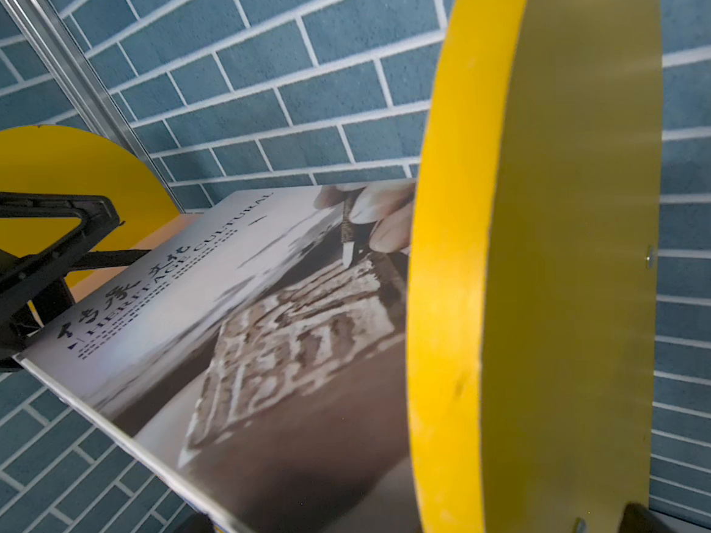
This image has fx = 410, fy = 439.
The along-axis distance from the fingertips to the book works out to 0.067 m.
With the gripper as reference, the book sits to the left.
